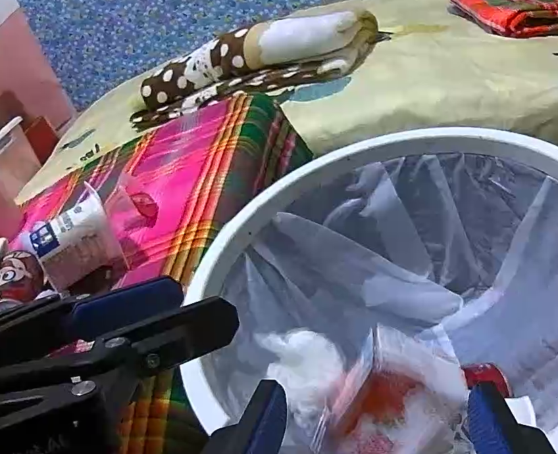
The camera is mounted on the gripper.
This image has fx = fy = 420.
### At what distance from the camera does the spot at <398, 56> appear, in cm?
roughly 65.2 centimeters

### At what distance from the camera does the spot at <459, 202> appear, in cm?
roughly 27.6 centimeters

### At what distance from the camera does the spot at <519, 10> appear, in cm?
roughly 55.4 centimeters

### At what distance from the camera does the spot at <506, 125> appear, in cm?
roughly 45.2 centimeters

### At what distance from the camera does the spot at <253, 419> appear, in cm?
roughly 9.3 centimeters

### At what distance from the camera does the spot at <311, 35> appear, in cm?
roughly 65.4 centimeters

